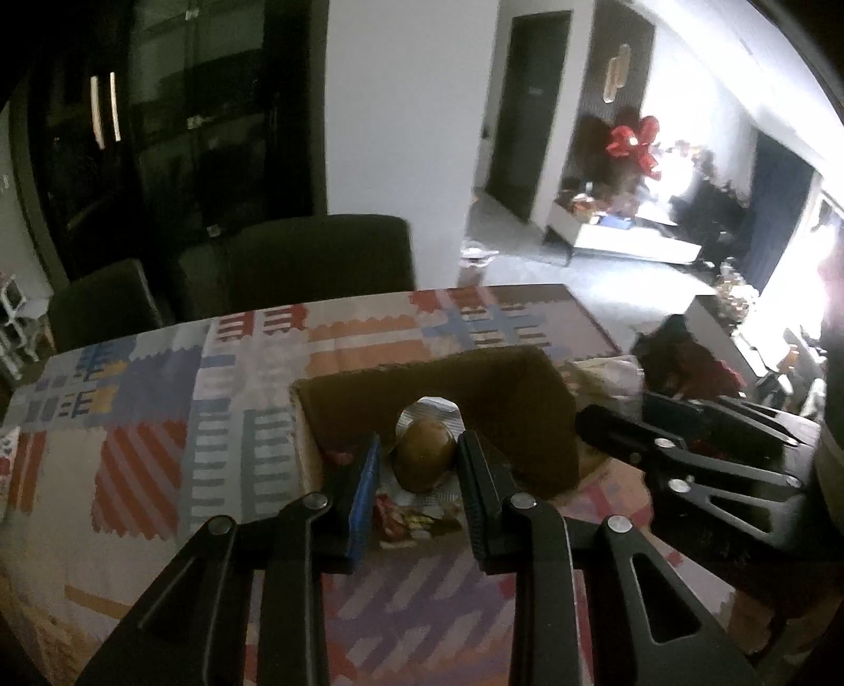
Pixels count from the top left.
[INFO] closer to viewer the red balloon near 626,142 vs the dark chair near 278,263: the dark chair
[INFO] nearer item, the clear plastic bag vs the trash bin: the clear plastic bag
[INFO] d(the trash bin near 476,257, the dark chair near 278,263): 1250 mm
